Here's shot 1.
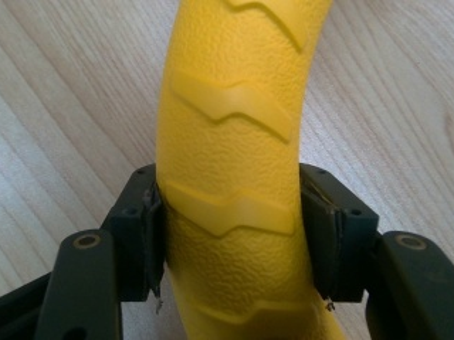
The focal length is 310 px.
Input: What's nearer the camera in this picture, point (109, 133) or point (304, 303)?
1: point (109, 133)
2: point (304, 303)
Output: 2
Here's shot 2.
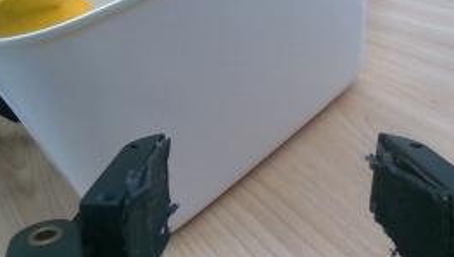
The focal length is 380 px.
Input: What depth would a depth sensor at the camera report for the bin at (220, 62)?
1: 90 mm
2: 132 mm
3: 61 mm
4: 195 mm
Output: 4
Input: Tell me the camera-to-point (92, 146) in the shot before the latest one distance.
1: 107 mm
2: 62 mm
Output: 1
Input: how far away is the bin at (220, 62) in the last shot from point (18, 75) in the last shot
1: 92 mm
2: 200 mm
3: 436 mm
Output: 1
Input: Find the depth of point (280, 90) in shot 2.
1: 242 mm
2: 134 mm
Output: 1
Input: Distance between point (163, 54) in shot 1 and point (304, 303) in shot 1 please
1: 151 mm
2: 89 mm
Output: 2
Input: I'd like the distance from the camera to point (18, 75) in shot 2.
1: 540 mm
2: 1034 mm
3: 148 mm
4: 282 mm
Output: 3
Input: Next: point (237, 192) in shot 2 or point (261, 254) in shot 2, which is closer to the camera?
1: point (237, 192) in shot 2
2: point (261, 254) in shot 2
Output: 2
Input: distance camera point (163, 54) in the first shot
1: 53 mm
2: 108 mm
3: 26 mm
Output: 2
